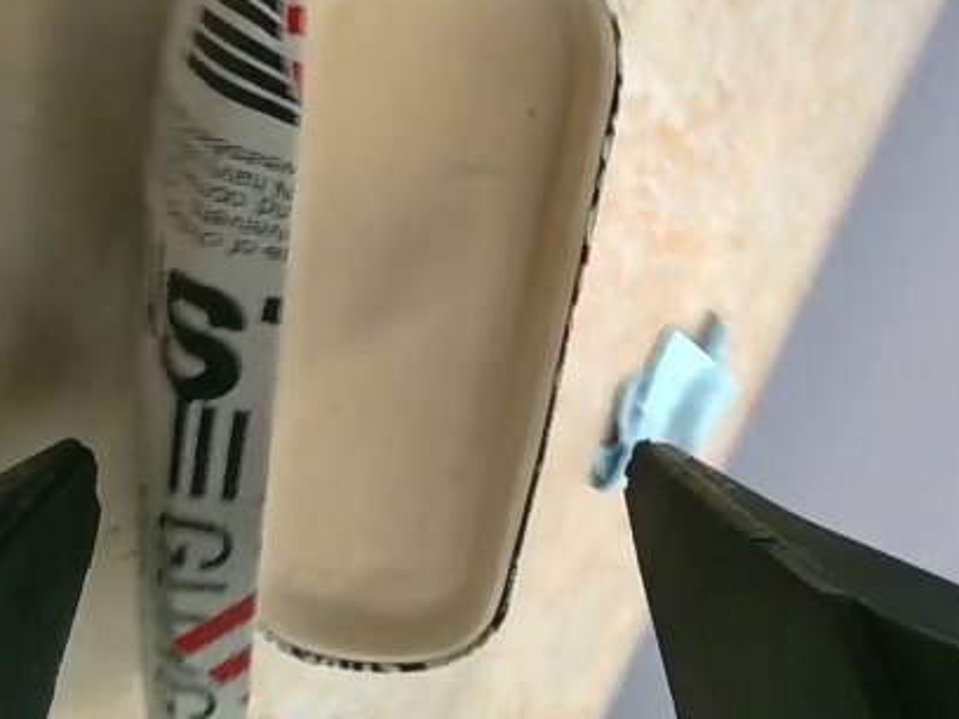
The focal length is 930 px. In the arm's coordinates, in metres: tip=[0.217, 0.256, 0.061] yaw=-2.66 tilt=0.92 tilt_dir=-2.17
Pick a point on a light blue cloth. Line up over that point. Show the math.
Light blue cloth: pixel (678, 400)
Where the gripper would land: (185, 360)
Error right in the picture ~ 0.269 m
Error up in the picture ~ -0.137 m
Picture right, in the arm's axes = (cos(yaw), sin(yaw)) = (cos(-2.66), sin(-2.66)) = (-0.886, -0.463)
Picture up, in the arm's axes = (-sin(yaw), cos(yaw)) = (0.463, -0.886)
Move = error right * picture right + error up * picture up = 0.269 * (-0.886, -0.463) + (-0.137) * (0.463, -0.886) = (-0.302, -0.003) m
Target = tip + move = (0.217, 0.256) + (-0.302, -0.003) = (-0.085, 0.253) m
Distance to move = sqrt((-0.302)**2 + (-0.003)**2) = 0.302 m
Lined up already (within 0.02 m)? 0.302 >= 0.02, so no
